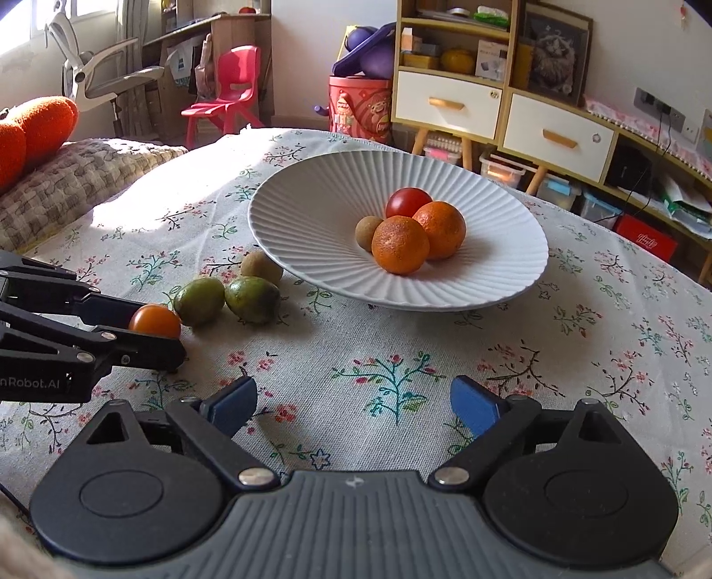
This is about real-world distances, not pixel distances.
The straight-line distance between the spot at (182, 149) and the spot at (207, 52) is 1226 mm.
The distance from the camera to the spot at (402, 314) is 198 mm.
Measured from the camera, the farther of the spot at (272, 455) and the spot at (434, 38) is the spot at (434, 38).
